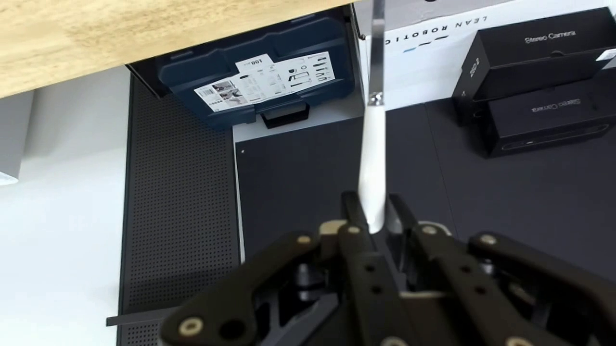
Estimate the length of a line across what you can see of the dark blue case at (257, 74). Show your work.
Actual span ≈ 37.3 cm
Opposite edges: (177, 96), (349, 50)
Apparent span = √((349 − 177)² + (96 − 50)²) = 178 px
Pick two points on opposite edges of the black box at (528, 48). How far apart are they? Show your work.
Actual span ≈ 12.2 cm
Opposite edges: (519, 23), (543, 87)
Apparent span = √((543 − 519)² + (87 − 23)²) = 68 px
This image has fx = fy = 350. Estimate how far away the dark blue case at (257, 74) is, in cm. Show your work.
Depth = focal length × actual span / apparent span = 350 × 37.3 / 178 = 73.3 cm
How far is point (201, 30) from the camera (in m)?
0.325
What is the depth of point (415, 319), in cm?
8.8
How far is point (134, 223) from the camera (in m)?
0.915
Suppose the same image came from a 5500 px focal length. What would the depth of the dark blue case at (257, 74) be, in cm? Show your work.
Depth = focal length × actual span / apparent span = 5500 × 37.3 / 178 = 1152.5 cm
